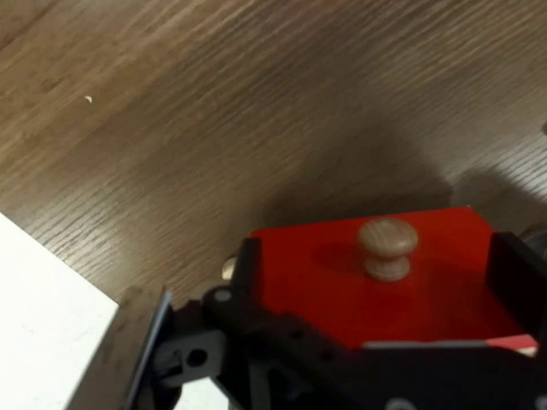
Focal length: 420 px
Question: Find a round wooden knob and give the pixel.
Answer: (388, 242)

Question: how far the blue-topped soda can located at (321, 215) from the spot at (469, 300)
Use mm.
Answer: blue-topped soda can not found

